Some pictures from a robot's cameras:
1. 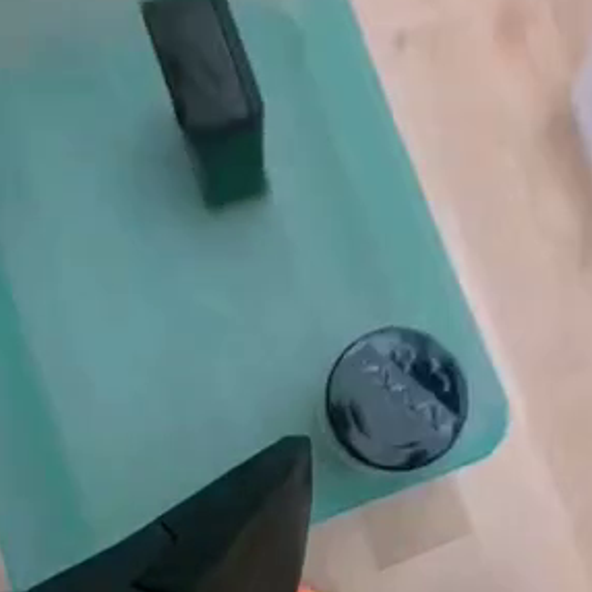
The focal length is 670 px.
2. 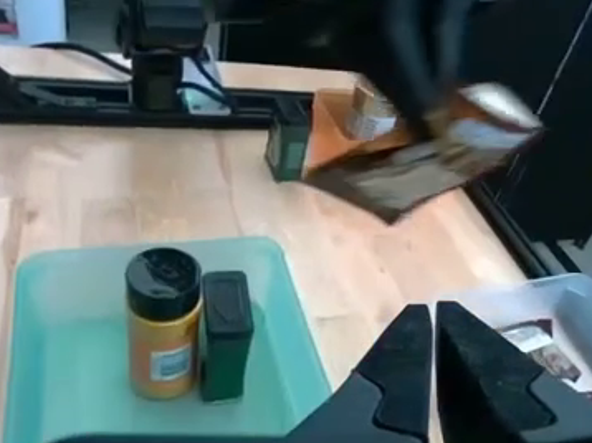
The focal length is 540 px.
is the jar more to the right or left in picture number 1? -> right
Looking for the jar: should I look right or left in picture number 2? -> left
